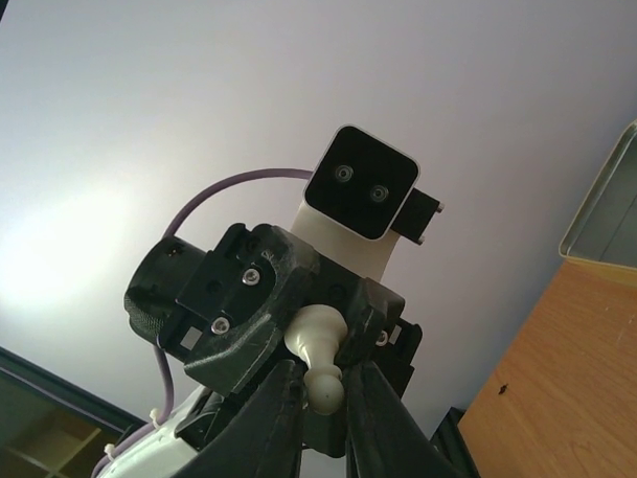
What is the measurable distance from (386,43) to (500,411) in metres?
0.534

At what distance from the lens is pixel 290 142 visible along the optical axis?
24.65 inches

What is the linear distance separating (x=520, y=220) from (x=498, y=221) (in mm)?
32

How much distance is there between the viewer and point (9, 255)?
70.0 centimetres

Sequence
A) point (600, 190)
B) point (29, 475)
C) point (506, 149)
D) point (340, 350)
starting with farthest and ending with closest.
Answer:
1. point (29, 475)
2. point (506, 149)
3. point (600, 190)
4. point (340, 350)

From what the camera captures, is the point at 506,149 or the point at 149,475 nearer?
the point at 149,475

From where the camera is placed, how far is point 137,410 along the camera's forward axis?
0.711m

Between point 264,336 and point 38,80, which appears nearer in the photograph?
point 264,336

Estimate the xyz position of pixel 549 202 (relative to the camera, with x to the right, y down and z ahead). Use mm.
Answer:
(344, -54, 600)

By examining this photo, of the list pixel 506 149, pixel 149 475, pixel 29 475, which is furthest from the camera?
pixel 29 475

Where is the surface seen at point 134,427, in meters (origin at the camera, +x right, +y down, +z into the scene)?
(-0.309, 0.316, 0.686)

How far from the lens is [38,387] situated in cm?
69.2

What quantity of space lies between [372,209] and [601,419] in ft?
1.178

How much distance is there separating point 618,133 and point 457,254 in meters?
0.287

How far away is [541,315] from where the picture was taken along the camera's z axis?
0.548 m

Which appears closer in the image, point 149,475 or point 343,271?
point 343,271

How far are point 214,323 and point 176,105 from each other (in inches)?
22.58

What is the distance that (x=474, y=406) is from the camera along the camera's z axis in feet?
1.945

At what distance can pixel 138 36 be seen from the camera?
0.632 metres

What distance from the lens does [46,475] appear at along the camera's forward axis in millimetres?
2769

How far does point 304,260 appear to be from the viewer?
109 millimetres

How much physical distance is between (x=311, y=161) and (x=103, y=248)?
14.75 inches

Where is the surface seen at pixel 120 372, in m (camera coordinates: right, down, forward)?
(-0.340, 0.230, 0.704)
